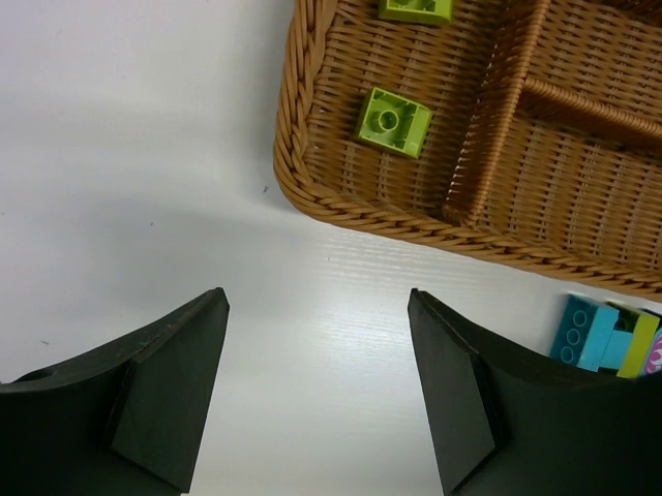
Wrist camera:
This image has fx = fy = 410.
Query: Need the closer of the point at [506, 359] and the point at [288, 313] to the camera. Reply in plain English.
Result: The point at [506, 359], by the look of it.
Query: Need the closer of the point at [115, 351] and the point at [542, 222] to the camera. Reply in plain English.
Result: The point at [115, 351], by the look of it.
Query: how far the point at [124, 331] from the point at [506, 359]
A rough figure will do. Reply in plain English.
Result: Estimated: 11 inches.
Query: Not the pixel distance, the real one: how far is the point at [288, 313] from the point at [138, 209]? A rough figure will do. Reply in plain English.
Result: Straight line: 5 inches.
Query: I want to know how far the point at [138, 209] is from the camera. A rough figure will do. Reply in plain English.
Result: Somewhere near 11 inches.
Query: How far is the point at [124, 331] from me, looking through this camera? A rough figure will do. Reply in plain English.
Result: Estimated at 11 inches.
